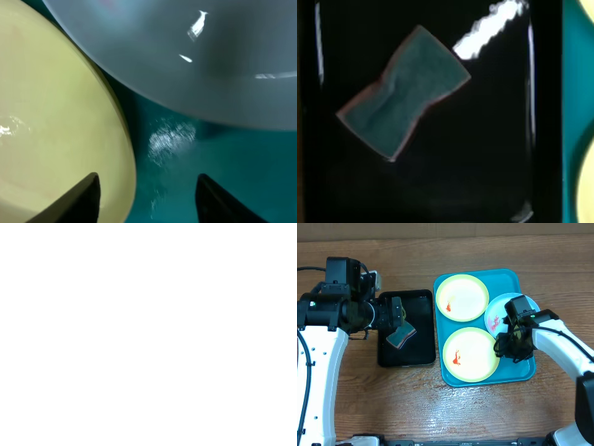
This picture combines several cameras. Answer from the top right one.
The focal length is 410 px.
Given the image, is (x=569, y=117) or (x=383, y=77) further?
(x=569, y=117)

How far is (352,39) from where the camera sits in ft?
1.038

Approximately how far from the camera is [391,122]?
310 mm

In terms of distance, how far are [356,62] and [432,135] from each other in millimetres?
80

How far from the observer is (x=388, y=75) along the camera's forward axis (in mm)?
299

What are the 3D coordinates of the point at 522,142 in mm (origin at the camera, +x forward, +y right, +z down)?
(342, 65, 26)

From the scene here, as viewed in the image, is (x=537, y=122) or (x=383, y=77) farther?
(x=537, y=122)

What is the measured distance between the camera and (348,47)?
1.038 feet

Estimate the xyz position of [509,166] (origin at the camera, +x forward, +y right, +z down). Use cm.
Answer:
(34.1, 5.5, 4.6)

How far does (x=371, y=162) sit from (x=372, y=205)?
34 mm

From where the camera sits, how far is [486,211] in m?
0.340

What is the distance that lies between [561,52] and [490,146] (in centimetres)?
9.4

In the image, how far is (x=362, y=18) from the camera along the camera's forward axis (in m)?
0.317

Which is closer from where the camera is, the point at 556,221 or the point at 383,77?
the point at 383,77

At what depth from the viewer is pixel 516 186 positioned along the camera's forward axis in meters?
0.343

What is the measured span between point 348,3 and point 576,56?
0.190 meters

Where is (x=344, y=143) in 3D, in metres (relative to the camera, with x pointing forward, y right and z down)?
(0.319, -0.076, 0.025)

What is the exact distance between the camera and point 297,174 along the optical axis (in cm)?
31.8

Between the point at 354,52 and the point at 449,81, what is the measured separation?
7.5 centimetres

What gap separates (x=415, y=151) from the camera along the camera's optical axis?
1.073ft

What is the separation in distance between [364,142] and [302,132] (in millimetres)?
45
